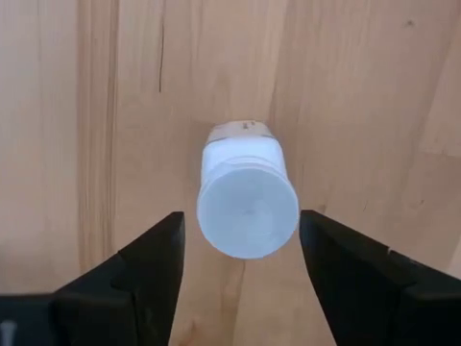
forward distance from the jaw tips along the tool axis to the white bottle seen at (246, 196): 0.4in
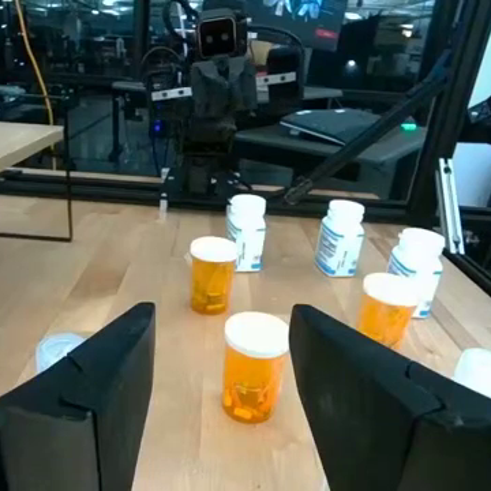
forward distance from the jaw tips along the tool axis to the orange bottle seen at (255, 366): 5.9in
